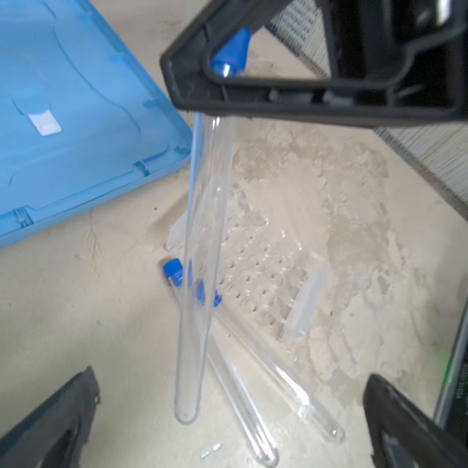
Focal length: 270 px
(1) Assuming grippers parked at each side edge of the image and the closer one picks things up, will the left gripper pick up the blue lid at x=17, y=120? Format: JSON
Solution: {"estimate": "yes"}
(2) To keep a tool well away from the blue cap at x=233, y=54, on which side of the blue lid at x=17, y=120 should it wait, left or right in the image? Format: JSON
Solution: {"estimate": "left"}
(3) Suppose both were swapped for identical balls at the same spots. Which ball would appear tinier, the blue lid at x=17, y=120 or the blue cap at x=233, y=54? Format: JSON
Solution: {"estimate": "the blue lid"}
